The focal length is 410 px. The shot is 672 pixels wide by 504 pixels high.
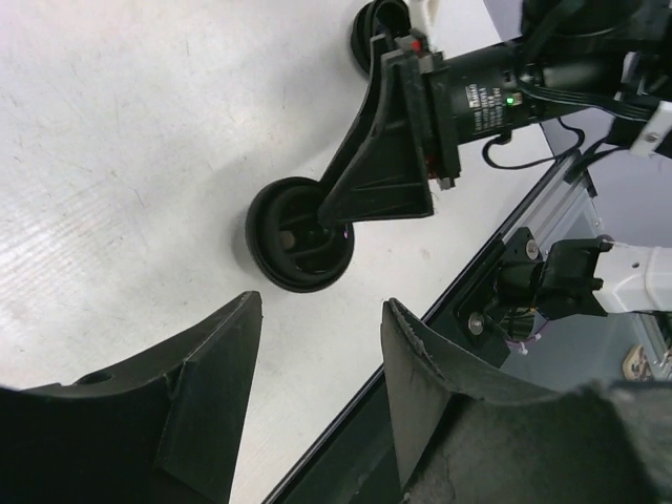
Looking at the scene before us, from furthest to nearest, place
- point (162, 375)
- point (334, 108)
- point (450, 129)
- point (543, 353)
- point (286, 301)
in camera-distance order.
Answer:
point (543, 353) → point (334, 108) → point (286, 301) → point (450, 129) → point (162, 375)

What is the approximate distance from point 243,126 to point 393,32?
8.62 inches

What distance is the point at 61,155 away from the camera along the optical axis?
316 mm

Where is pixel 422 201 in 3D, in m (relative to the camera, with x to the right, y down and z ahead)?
(0.058, -0.036, 0.270)

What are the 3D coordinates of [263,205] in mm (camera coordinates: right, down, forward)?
(-50, -37, 294)

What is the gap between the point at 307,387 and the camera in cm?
42.0

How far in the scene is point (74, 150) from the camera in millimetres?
321

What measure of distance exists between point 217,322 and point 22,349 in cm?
27.7

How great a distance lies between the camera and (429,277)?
1.688 ft

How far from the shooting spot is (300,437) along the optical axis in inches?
16.29

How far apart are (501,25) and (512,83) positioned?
0.46 metres

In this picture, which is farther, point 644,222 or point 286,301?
point 644,222

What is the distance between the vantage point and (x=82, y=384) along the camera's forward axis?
70 mm

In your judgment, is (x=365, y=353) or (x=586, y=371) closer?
(x=365, y=353)

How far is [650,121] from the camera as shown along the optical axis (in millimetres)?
226

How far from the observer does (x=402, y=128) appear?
0.801 ft

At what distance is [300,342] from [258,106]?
23.8cm

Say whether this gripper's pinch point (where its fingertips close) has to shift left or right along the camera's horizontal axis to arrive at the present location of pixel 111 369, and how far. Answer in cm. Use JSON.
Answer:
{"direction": "left", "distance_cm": 3.9}

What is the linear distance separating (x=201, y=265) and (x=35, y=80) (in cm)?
18.7

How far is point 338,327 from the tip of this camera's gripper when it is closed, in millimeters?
299

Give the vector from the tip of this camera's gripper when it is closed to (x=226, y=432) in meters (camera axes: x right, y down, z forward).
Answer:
(-0.023, 0.029, -0.042)

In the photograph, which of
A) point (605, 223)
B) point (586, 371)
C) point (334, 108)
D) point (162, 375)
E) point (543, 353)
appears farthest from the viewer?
point (605, 223)

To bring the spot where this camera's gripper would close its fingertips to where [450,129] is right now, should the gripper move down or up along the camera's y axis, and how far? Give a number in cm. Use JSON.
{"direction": "up", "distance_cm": 9.4}

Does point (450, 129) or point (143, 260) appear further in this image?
point (143, 260)

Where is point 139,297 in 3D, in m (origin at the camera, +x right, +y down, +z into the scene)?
(-0.162, 0.034, 0.341)

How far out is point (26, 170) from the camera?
304mm

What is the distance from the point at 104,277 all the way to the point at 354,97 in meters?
0.32
